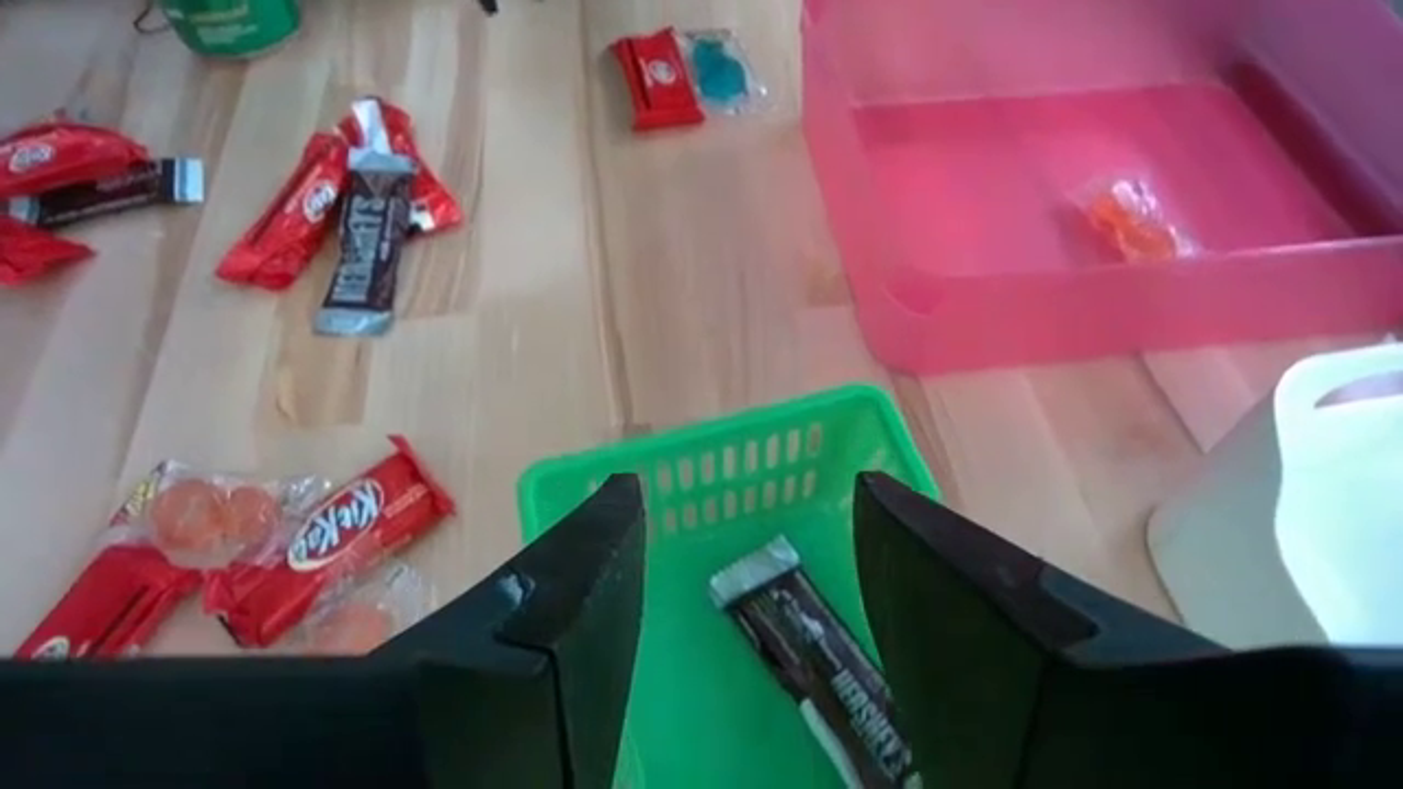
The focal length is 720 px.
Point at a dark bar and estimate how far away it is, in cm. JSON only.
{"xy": [810, 654], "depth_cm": 21.9}
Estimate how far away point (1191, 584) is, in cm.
22.5
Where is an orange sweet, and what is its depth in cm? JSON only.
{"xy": [1123, 213], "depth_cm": 31.7}
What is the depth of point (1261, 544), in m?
0.19
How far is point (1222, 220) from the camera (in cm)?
33.3
